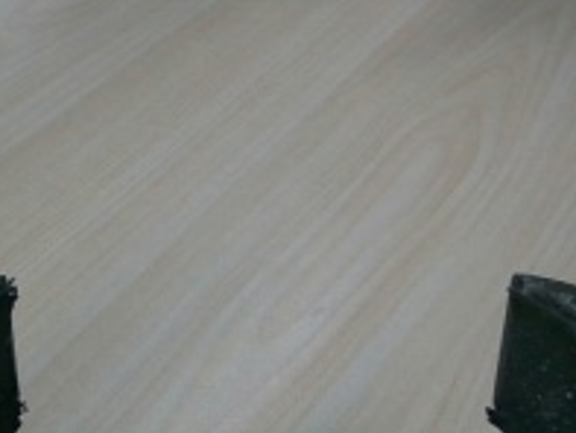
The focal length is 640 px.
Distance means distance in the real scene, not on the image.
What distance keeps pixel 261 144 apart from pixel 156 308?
7.7 cm

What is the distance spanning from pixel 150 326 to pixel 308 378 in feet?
0.15

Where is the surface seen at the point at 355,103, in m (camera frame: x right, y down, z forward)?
(0.024, -0.042, 0.246)

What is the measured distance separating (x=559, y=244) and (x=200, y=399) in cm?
11.7

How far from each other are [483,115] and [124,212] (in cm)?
13.3

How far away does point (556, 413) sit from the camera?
0.08 metres

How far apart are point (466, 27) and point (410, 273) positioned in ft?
0.45

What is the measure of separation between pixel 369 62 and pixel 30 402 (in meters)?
0.18

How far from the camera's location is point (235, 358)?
0.17m

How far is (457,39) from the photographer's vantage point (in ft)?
0.91

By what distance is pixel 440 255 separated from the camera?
19.7cm

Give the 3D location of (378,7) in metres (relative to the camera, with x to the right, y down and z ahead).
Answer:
(0.038, -0.091, 0.293)

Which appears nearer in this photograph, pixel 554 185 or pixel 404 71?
pixel 554 185

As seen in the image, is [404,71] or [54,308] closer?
[54,308]

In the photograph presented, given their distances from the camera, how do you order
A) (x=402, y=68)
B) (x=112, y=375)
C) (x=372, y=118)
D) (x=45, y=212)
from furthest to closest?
(x=402, y=68) → (x=372, y=118) → (x=45, y=212) → (x=112, y=375)

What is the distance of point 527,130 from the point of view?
0.24 m

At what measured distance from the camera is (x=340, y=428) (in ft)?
0.52

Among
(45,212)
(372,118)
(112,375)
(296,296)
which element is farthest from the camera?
(372,118)

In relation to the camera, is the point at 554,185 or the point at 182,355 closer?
the point at 182,355

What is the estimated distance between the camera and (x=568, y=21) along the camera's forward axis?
0.933 feet

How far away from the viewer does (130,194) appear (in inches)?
8.38

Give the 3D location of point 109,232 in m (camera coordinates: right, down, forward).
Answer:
(-0.058, 0.005, 0.201)

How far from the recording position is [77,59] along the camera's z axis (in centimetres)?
26.6
